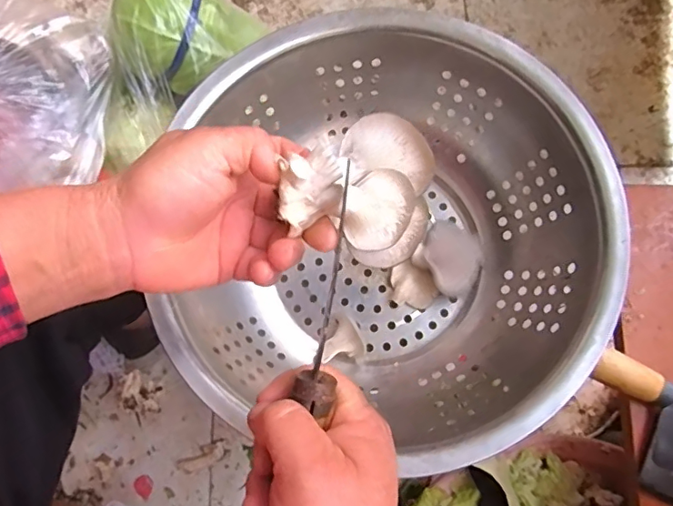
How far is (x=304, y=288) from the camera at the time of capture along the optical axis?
19.73 inches

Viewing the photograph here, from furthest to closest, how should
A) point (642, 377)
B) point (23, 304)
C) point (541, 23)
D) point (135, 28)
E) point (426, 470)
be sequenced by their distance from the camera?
point (541, 23) > point (135, 28) > point (642, 377) > point (426, 470) > point (23, 304)

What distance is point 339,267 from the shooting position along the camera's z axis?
503mm

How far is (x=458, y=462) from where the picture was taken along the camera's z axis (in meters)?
0.35

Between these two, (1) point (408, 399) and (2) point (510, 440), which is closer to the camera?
(2) point (510, 440)

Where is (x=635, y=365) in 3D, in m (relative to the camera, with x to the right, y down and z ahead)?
(0.255, 0.096, 0.448)

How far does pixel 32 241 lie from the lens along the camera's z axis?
23.7 cm

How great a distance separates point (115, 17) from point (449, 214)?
1.478 ft

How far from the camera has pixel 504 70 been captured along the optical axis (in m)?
0.43

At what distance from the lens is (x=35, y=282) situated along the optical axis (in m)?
0.24

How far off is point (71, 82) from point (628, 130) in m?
0.77

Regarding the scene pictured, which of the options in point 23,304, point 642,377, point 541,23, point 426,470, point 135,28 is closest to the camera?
point 23,304

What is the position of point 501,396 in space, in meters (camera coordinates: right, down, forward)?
(0.127, 0.110, 0.399)

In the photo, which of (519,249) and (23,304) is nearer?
(23,304)

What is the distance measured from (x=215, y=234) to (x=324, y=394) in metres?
0.11

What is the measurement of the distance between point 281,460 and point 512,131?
0.36 m

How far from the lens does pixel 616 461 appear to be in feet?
1.75

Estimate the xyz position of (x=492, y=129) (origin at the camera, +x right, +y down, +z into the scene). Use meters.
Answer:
(0.141, -0.111, 0.478)

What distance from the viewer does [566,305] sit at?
16.25 inches

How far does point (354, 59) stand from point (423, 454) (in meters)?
0.33

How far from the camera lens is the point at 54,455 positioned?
0.42 meters

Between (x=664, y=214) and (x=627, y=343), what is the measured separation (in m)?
0.13

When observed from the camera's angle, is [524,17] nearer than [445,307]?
No
